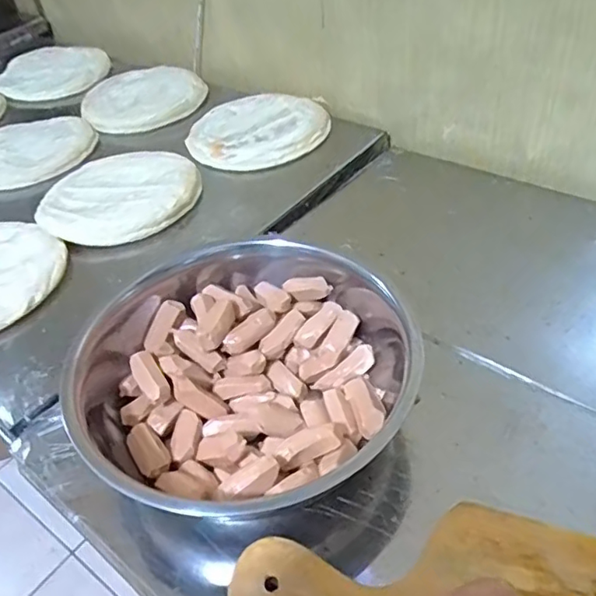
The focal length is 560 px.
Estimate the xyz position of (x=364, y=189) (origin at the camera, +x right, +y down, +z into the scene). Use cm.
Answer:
(8.4, -13.7, 70.9)

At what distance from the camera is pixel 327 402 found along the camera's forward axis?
1.489 ft

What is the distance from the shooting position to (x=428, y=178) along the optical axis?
0.72 meters

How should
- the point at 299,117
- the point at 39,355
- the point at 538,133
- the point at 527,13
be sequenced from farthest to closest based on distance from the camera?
the point at 299,117 → the point at 538,133 → the point at 527,13 → the point at 39,355

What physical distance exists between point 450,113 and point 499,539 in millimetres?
527

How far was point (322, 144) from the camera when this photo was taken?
2.486 ft

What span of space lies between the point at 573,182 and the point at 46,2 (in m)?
1.03

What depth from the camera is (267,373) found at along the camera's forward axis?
1.566 feet

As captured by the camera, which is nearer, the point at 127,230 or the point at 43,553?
the point at 127,230

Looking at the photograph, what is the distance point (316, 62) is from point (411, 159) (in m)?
0.22

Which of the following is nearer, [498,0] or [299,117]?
[498,0]

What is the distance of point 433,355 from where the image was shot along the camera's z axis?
503 millimetres

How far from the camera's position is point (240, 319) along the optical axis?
0.49 m

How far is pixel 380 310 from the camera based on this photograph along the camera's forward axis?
1.619 feet

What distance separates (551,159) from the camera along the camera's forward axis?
26.12 inches

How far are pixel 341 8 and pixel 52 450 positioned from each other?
2.099 feet

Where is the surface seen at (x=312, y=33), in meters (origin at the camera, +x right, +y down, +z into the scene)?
(0.021, -0.379, 0.804)

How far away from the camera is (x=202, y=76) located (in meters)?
0.96

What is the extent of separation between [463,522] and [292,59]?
72.2 centimetres

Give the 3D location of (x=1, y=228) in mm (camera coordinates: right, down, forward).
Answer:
(-354, -83, 672)

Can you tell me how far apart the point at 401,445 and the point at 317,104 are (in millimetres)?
547

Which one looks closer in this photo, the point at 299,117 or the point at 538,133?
the point at 538,133

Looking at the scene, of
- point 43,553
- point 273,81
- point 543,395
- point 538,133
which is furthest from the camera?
point 43,553
